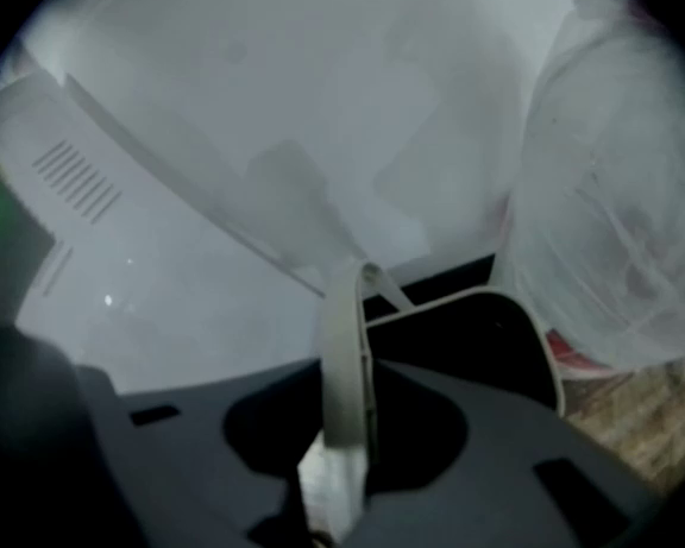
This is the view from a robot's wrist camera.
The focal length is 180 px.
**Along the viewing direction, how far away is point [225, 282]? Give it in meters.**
Close to 0.204 meters.

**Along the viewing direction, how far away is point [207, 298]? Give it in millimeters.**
It's 180 millimeters away.

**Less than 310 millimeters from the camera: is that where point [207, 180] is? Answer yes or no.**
Yes.

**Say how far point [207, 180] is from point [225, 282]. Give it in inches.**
The distance is about 5.0 inches.

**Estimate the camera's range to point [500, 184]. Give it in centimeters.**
It's 16.6 centimeters away.

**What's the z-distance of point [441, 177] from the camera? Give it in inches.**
I'd say 6.7 inches.

